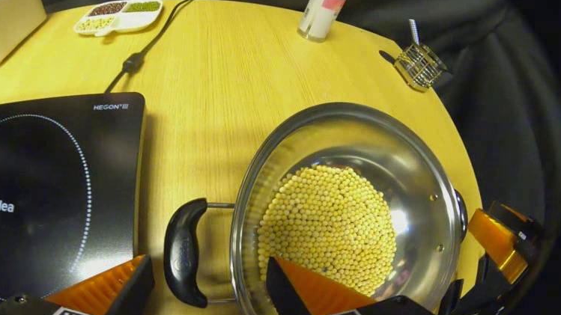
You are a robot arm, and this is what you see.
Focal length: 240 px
depth order the point at (359, 90) vs the point at (213, 71) - farther	The point at (359, 90).
farther from camera (the point at (192, 99) vs the point at (255, 12))	The point at (255, 12).
spatial distance the point at (359, 90) to the point at (377, 160)	17.8 centimetres.
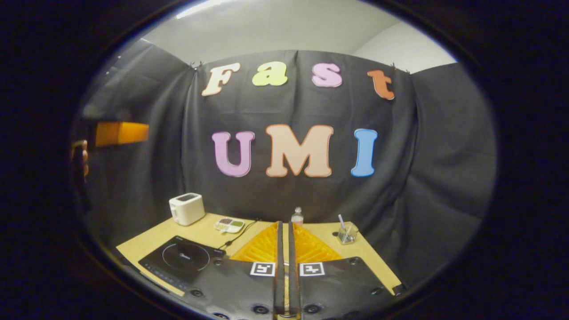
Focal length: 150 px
spatial distance the point at (248, 112) to the point at (384, 170)	91.2 centimetres.
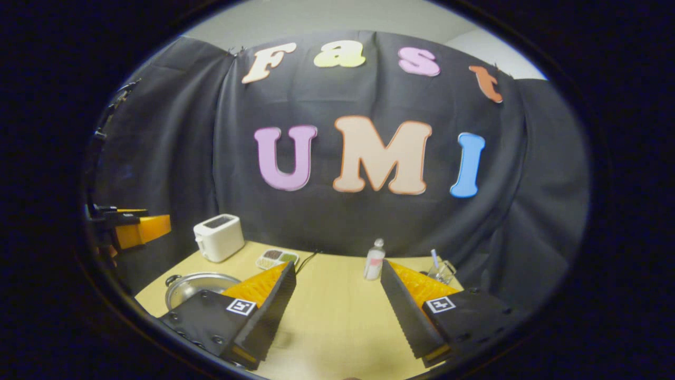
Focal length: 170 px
spatial distance the point at (330, 85) to the point at (331, 102)	9.1 centimetres.
